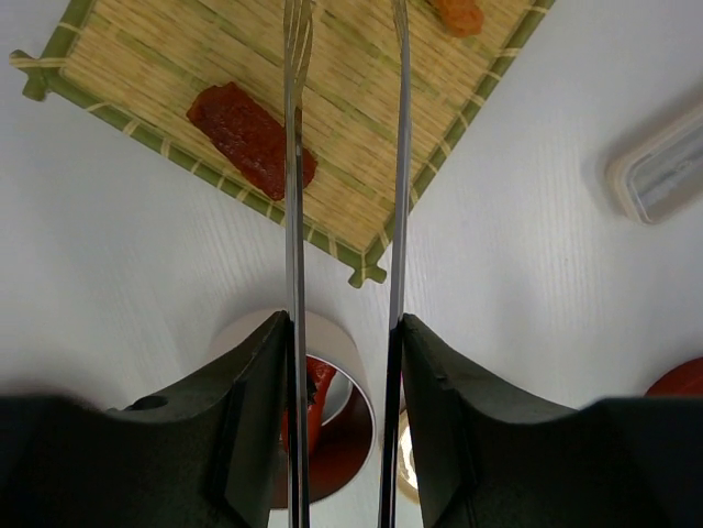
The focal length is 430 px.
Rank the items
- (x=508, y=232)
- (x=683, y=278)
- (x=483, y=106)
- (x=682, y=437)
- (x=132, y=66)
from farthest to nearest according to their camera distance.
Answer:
(x=683, y=278) > (x=508, y=232) > (x=483, y=106) > (x=132, y=66) > (x=682, y=437)

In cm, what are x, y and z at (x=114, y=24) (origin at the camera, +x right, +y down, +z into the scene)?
(-12.4, -12.7, 22.1)

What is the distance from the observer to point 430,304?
29.8cm

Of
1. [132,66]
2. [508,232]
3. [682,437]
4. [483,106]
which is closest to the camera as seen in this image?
[682,437]

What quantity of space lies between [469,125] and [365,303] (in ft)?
0.431

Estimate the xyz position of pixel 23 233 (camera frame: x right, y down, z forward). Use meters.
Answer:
(-0.202, -0.021, 0.260)

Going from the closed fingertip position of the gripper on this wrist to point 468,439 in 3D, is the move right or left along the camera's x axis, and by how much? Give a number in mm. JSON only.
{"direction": "right", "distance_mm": 20}

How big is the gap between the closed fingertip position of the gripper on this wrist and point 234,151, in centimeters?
13.4

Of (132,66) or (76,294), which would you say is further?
(76,294)

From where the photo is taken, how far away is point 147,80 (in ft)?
0.759

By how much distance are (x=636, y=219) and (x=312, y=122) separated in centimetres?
21.4

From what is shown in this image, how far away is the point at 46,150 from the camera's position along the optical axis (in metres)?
0.246

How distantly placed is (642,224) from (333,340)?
0.692 ft

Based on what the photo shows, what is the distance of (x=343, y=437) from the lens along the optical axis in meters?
0.292

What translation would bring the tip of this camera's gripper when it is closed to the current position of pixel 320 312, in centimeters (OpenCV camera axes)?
(-2.1, 1.1, 14.4)

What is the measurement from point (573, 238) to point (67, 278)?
1.099 ft

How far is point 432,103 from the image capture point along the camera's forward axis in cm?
24.9

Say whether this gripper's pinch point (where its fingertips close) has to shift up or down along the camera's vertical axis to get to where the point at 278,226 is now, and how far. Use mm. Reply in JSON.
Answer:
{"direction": "up", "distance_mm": 46}

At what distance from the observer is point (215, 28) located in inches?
9.06

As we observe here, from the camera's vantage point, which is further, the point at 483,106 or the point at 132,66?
the point at 483,106

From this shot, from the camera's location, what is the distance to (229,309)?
28.7cm

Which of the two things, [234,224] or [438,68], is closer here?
[438,68]

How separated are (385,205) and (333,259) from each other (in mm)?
50

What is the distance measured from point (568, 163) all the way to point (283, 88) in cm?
18.3

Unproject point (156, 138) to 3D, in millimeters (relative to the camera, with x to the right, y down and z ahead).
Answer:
(-110, -73, 239)

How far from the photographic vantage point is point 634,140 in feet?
0.888

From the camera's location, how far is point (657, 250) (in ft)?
0.979
